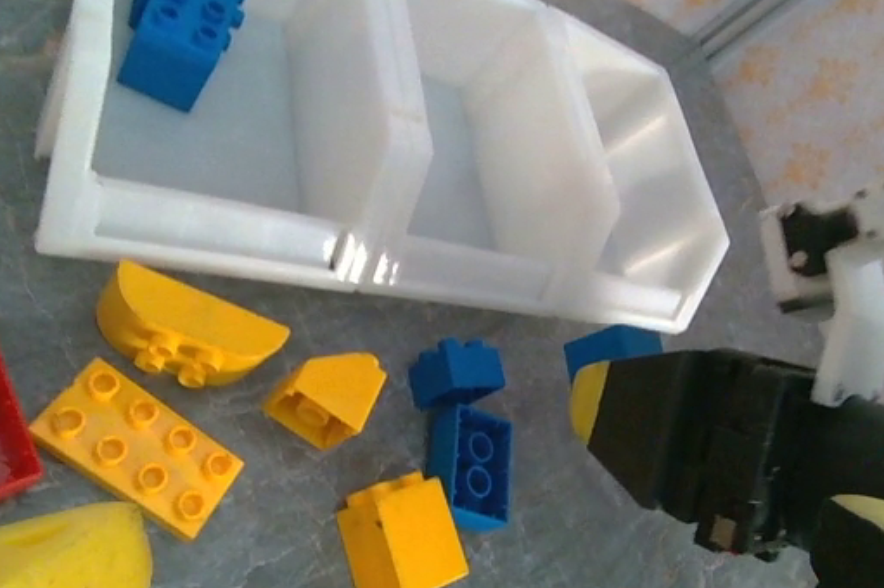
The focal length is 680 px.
Q: Turning the picture 90 degrees anticlockwise into portrait, which half would hold the yellow brick located at (104,428), the top or bottom?
1: top
2: bottom
A: 2
Q: Does moving the yellow brick located at (104,428) a short way to the right in the image take it farther from the blue lego located at (469,438)?
1: no
2: yes
A: 1
